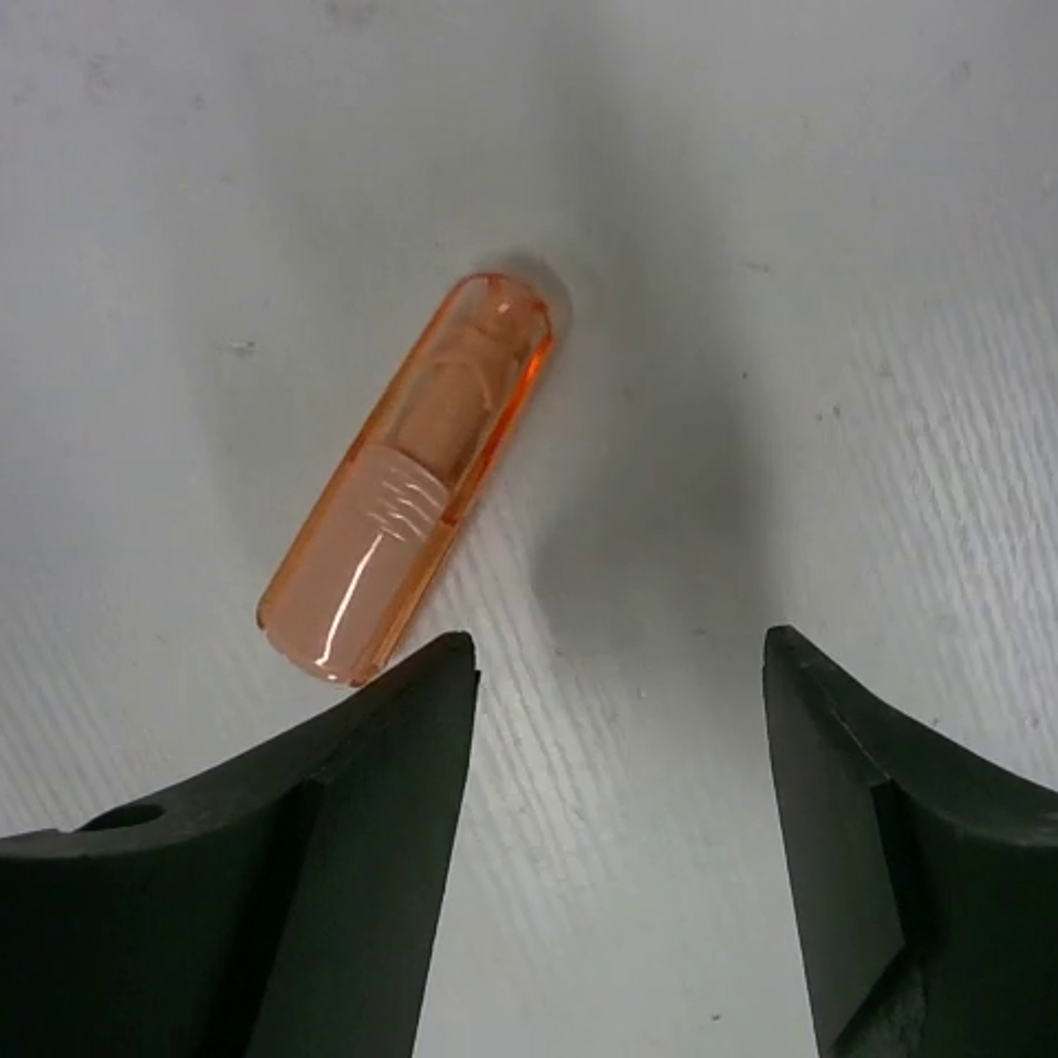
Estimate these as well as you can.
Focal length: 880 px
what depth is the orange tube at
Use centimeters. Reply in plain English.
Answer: Looks like 16.2 centimetres.
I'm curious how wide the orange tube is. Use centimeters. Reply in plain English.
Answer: Just about 2.4 centimetres.
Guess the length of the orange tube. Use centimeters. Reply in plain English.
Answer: close to 8.3 centimetres
